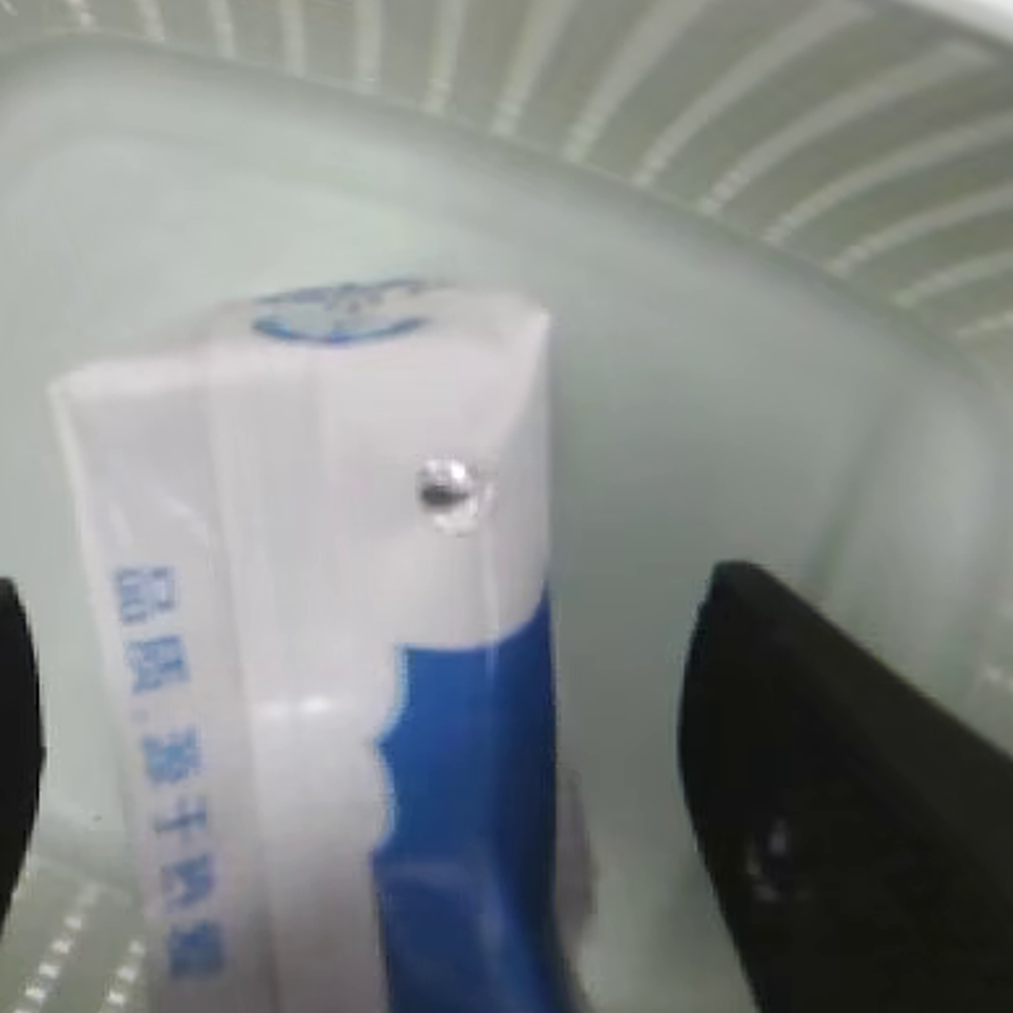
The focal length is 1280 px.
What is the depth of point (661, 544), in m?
0.19
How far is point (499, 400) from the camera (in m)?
0.09
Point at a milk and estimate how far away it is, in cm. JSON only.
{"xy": [325, 614], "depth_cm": 9.0}
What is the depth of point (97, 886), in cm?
19.7
